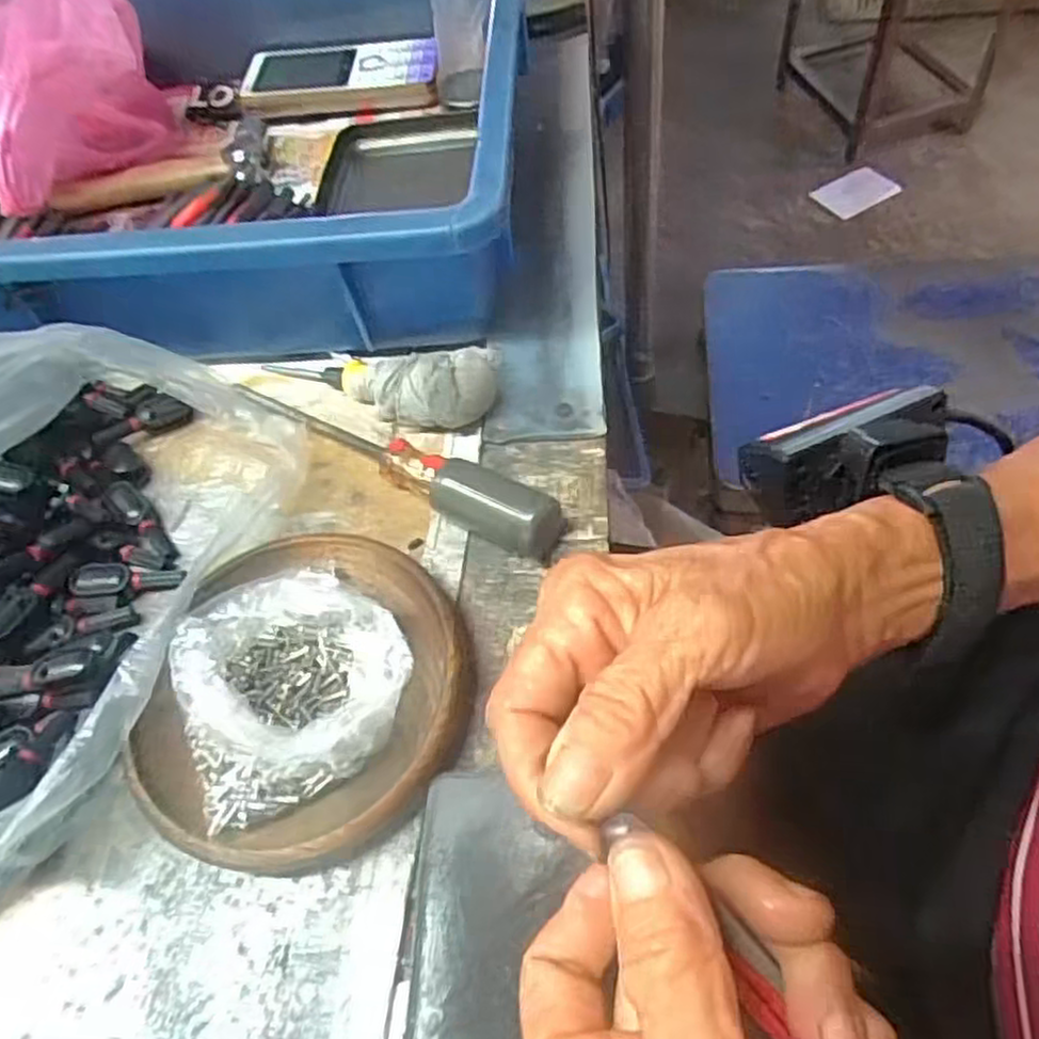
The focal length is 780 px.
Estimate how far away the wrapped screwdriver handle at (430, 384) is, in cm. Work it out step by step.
Opposite edges: (342, 390), (498, 369)
True span ≈ 6.7 cm
Apparent span = √((498 − 342)² + (390 − 369)²) = 157 px
Distance from the camera = focal length × true span ÷ apparent span = 780 × 6.7 ÷ 157 = 33.3 cm
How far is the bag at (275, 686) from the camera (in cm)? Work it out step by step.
Opposite edges: (181, 722), (413, 664)
True span ≈ 7.9 cm
Apparent span = √((413 − 181)² + (722 − 664)²) = 239 px
Distance from the camera = focal length × true span ÷ apparent span = 780 × 7.9 ÷ 239 = 25.8 cm
